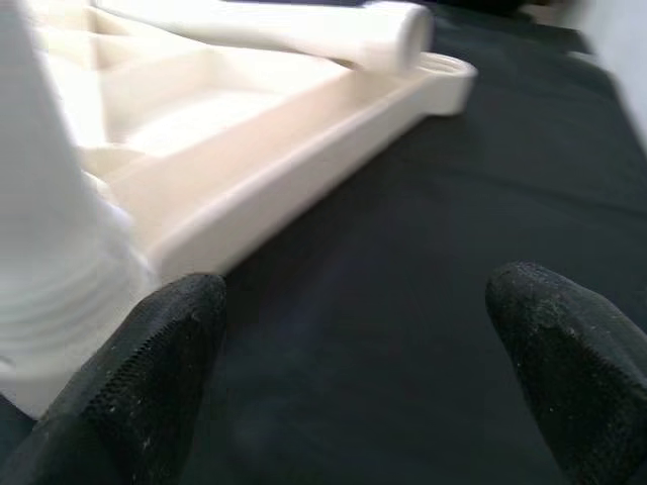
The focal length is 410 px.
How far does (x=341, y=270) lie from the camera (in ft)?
0.63

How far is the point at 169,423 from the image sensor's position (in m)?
0.07

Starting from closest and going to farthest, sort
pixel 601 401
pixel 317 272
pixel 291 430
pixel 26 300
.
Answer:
1. pixel 601 401
2. pixel 26 300
3. pixel 291 430
4. pixel 317 272

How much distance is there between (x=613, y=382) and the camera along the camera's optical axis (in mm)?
60

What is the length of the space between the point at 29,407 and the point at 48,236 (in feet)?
0.17

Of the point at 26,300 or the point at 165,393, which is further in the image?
the point at 26,300

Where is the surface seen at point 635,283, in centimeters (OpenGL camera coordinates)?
(15.6, -2.3, -20.4)

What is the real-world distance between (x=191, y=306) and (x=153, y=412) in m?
0.02

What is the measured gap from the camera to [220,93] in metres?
0.31

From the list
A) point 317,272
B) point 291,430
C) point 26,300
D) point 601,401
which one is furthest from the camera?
point 317,272

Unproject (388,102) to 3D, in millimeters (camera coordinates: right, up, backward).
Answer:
(42, 87, -262)

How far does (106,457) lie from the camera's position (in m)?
0.06

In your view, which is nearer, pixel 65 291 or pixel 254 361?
pixel 65 291

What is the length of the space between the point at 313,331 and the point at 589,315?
4.42 inches

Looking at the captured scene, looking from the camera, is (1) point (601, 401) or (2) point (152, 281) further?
(2) point (152, 281)

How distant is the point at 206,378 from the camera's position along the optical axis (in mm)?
84

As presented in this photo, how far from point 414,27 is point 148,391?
29.7 cm

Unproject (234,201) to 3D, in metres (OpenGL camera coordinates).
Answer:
(-0.037, 0.015, -0.168)

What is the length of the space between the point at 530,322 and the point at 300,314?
0.11 metres

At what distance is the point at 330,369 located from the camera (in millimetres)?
154

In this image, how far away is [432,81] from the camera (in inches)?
11.92

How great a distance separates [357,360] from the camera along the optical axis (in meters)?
0.16

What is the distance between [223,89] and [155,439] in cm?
29.9
